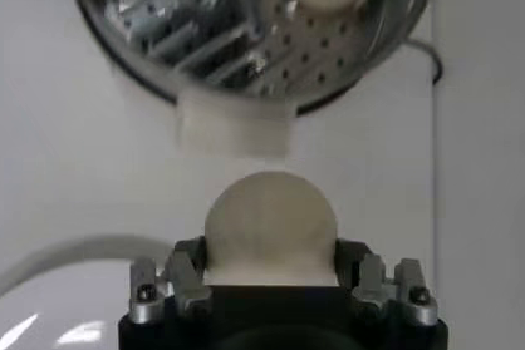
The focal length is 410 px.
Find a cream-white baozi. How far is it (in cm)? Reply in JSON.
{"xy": [269, 225], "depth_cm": 21.8}
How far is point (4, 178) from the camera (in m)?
0.442
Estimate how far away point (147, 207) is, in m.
0.463
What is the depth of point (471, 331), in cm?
50.3
